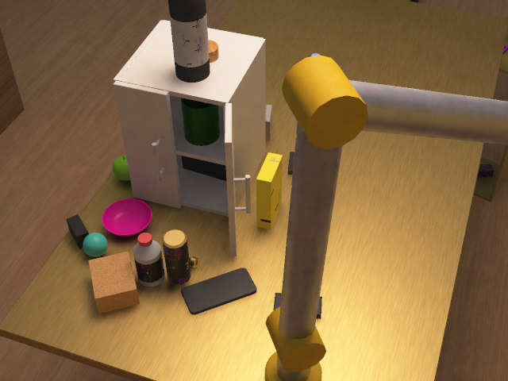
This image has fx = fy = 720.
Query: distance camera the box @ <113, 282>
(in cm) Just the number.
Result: 155
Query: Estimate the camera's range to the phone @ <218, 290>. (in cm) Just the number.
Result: 159
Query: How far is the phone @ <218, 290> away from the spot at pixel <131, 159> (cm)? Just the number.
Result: 38
